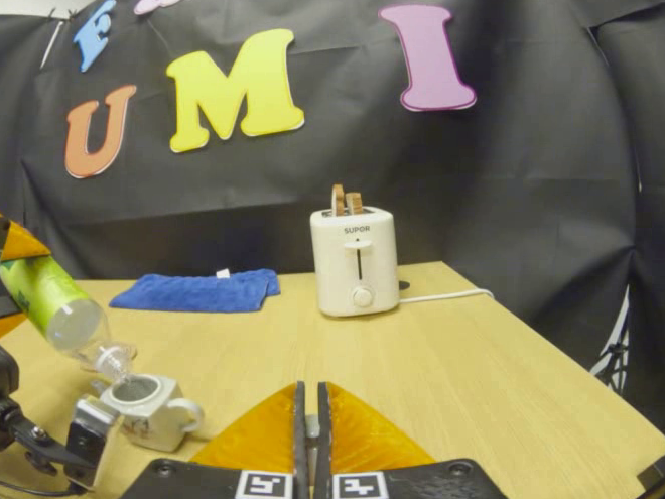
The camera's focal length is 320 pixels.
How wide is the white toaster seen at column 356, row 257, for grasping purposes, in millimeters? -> 116
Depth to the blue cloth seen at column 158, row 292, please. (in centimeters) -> 59.8
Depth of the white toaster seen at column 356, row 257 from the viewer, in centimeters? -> 43.9
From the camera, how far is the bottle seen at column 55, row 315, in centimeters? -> 17.5
